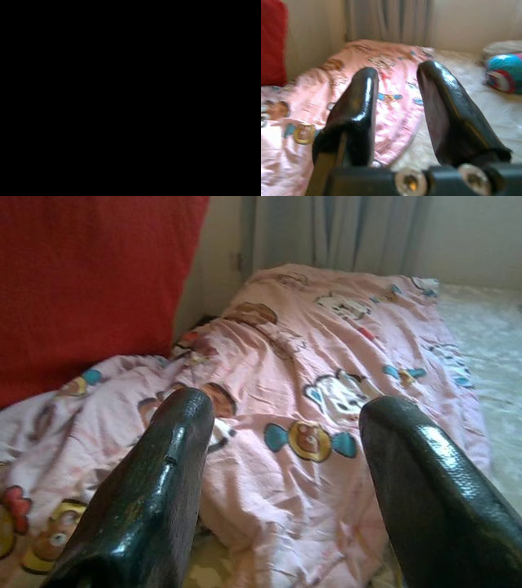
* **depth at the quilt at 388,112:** 68.4 centimeters.
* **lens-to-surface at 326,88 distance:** 80.5 centimeters.
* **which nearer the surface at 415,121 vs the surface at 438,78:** The surface at 438,78.
